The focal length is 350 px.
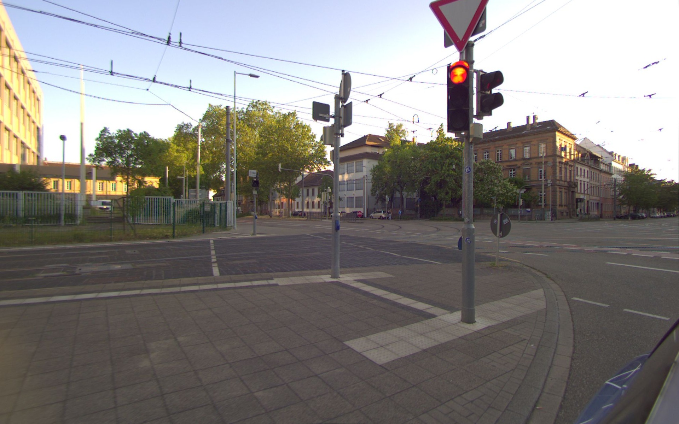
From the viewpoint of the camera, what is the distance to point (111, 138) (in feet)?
51.2

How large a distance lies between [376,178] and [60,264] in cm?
5323

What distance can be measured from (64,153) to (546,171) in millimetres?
63186

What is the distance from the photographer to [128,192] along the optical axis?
16.7 meters

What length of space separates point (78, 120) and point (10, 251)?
2275 cm

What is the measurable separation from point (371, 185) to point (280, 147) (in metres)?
26.4

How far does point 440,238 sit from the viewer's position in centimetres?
1621

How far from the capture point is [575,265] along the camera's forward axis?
8.27 m

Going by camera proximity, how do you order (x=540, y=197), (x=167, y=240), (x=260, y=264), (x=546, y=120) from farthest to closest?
(x=546, y=120), (x=540, y=197), (x=167, y=240), (x=260, y=264)

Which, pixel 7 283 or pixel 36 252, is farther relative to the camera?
pixel 36 252

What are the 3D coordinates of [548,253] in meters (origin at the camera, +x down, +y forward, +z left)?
(1.30, 10.49, -6.38)

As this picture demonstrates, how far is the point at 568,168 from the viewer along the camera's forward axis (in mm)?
65043

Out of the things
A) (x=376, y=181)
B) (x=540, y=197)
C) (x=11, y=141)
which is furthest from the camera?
(x=540, y=197)

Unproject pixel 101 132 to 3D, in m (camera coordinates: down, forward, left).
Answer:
(-3.36, 16.22, 10.79)

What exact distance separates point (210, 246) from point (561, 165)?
66.4 meters

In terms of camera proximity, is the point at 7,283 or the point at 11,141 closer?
the point at 7,283

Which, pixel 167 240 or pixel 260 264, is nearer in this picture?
pixel 260 264

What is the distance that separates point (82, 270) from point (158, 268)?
153cm

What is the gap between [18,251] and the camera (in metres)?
11.3

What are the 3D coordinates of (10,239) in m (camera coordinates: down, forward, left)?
(1.18, 13.73, 12.69)

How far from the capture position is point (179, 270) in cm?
755

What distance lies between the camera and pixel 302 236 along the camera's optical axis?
1756 centimetres

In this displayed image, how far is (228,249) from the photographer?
37.8 feet
